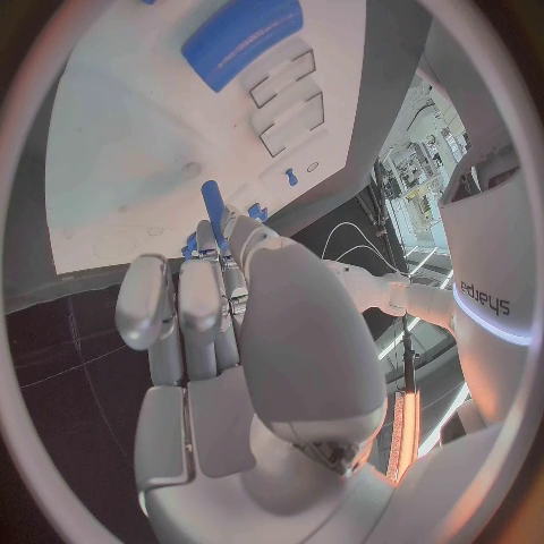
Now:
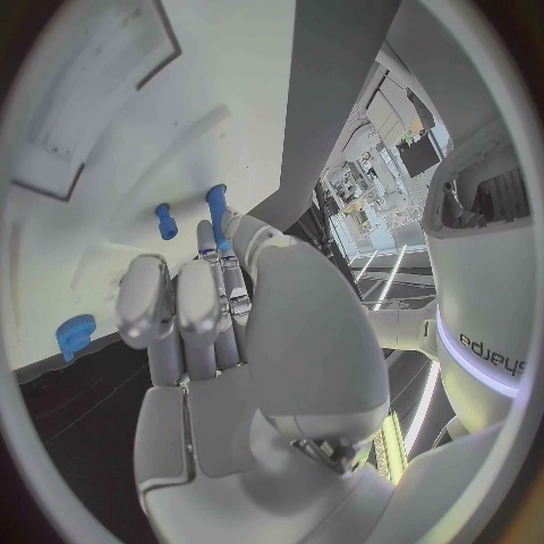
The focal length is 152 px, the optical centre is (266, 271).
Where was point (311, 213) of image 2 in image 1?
[369, 189]
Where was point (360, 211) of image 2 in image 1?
[423, 199]
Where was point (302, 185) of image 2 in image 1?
[360, 165]
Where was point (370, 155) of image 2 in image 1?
[435, 140]
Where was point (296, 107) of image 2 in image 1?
[356, 122]
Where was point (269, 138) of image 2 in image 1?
[340, 139]
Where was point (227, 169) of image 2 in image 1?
[318, 154]
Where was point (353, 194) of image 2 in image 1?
[417, 179]
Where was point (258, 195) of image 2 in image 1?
[330, 170]
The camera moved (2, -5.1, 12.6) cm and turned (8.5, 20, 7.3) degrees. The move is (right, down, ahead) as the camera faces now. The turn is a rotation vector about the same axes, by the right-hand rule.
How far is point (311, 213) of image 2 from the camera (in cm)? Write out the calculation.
In image 1: (369, 189)
Lens distortion: too large to triangulate
Depth by eye ≈ 70.8 cm
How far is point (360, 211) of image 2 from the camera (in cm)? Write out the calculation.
In image 1: (423, 199)
Lens distortion: too large to triangulate
Depth by eye ≈ 294.0 cm
